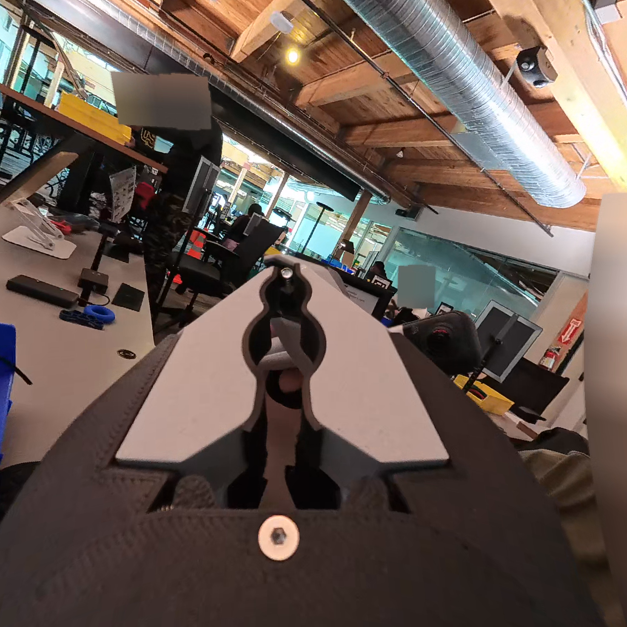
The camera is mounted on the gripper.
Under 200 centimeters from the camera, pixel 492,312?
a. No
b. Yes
b
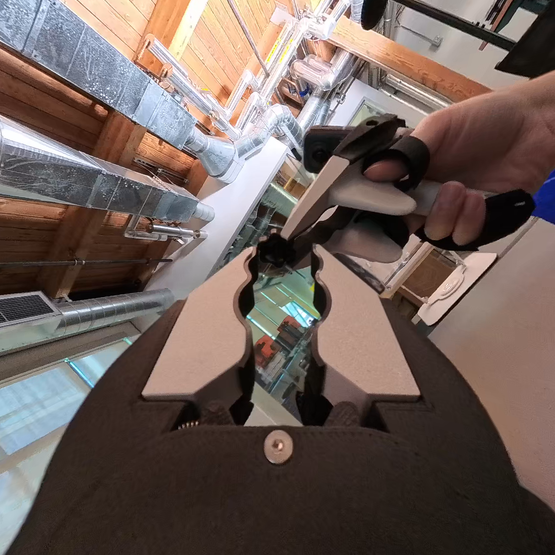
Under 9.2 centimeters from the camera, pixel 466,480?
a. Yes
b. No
a
